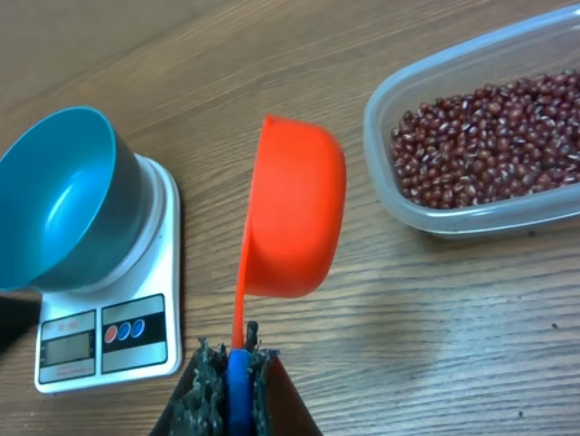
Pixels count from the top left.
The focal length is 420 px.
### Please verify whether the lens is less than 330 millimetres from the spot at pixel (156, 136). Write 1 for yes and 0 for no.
0

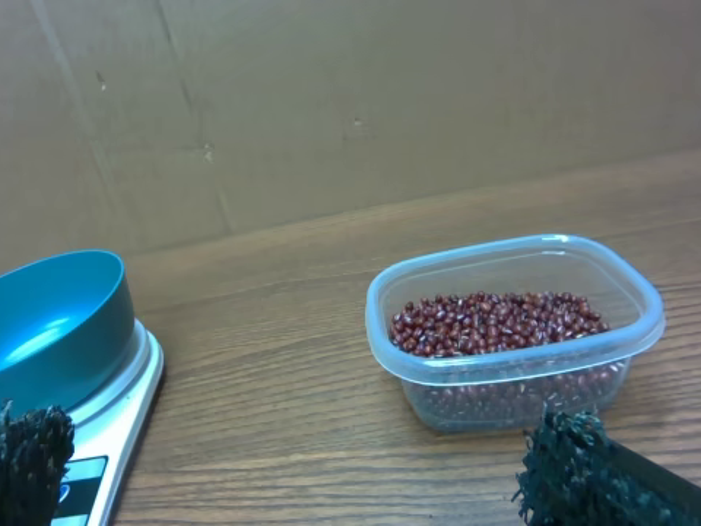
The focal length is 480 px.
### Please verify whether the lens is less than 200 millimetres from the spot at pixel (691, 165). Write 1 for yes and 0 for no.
0

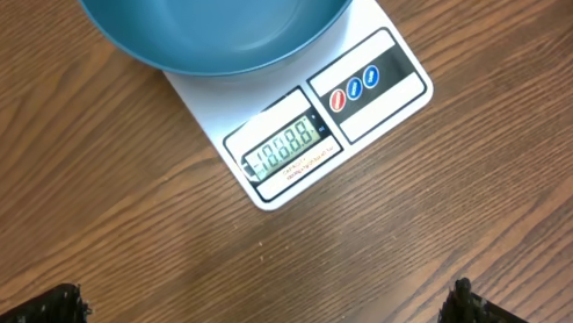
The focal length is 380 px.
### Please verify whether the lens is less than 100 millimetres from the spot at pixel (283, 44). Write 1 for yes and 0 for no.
0

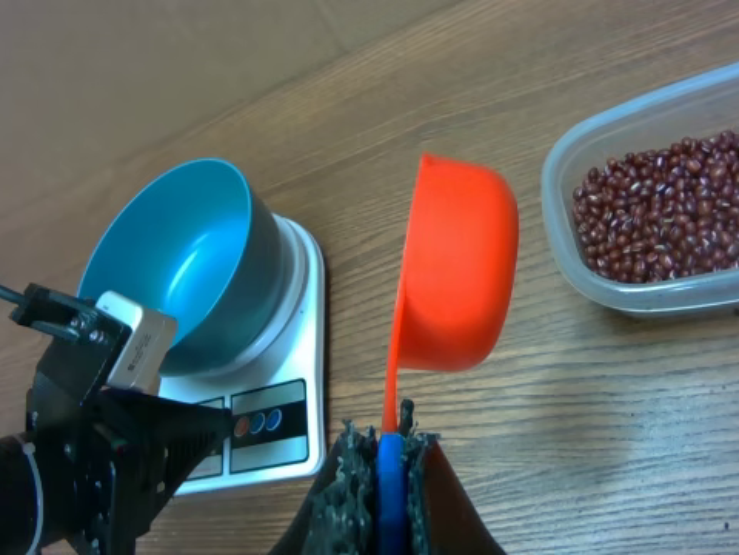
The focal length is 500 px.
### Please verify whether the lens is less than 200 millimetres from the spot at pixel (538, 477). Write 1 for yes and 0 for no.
0

